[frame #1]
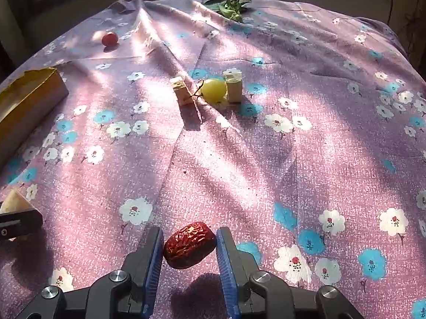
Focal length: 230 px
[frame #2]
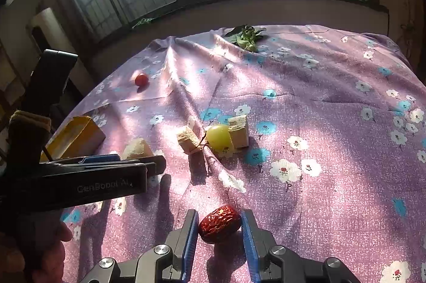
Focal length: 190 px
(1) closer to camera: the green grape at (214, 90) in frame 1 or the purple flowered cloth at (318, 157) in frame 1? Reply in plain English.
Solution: Between the purple flowered cloth at (318, 157) in frame 1 and the green grape at (214, 90) in frame 1, the nearer to the camera turns out to be the purple flowered cloth.
